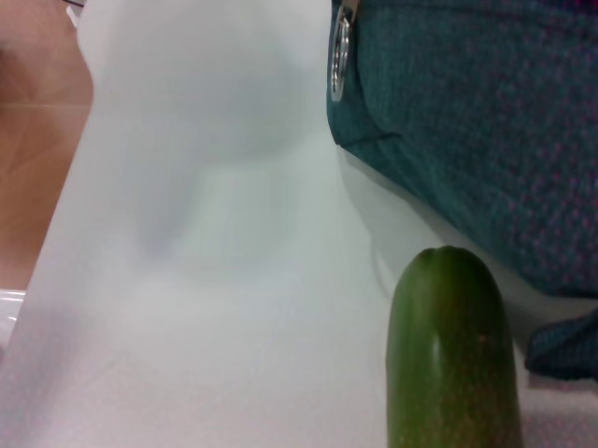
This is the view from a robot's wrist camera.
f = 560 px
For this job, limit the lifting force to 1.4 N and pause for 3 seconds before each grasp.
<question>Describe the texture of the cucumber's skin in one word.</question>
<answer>Smooth</answer>
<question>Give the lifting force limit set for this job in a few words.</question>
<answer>1.4 N</answer>
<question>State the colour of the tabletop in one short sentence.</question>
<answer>The tabletop is white.</answer>
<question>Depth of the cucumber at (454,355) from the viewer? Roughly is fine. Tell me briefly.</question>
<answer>0.18 meters, roughly.</answer>
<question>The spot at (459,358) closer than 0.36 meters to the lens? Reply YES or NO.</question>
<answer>YES.</answer>
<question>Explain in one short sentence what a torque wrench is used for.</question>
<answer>A torque wrench tightens bolts to a set torque.</answer>
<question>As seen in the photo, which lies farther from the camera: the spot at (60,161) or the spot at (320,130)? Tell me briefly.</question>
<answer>The spot at (60,161).</answer>
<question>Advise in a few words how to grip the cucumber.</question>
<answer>Gently, around its middle</answer>
